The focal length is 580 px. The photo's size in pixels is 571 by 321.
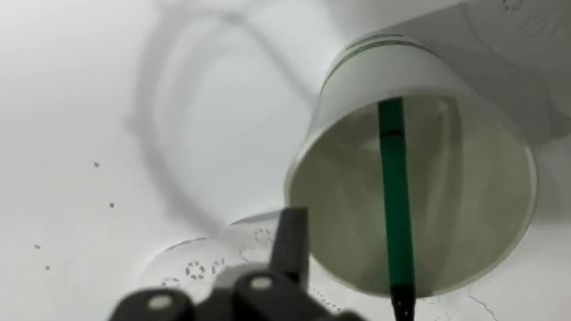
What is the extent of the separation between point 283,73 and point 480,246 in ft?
0.409

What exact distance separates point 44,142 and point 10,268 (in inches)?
3.51

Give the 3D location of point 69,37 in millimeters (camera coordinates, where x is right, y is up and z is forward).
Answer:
(-99, 57, 284)

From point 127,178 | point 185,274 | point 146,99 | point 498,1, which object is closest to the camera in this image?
point 498,1

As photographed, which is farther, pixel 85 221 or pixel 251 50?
pixel 85 221

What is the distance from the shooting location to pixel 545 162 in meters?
0.311

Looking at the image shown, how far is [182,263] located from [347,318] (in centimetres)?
25.3

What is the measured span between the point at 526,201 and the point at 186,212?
0.610ft

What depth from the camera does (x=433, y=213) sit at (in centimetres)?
26.2

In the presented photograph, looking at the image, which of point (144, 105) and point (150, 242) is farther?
point (150, 242)

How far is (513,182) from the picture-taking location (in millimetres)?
223

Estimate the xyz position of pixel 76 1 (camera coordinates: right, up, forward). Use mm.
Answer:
(-94, 72, 275)

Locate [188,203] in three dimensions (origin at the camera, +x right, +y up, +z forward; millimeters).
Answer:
(-52, -24, 326)

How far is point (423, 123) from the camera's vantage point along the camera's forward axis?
0.295 m

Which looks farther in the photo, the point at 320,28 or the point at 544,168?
the point at 544,168

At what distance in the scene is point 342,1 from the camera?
270 mm

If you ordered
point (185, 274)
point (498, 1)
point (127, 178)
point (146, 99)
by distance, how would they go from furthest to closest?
point (185, 274) → point (127, 178) → point (146, 99) → point (498, 1)

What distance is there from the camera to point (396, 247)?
0.234 metres

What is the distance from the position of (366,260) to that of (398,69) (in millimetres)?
78

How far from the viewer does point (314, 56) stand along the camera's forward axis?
282 mm

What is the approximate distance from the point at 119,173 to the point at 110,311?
0.098m

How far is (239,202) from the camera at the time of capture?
1.065 feet

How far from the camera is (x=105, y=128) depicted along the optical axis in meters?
0.306
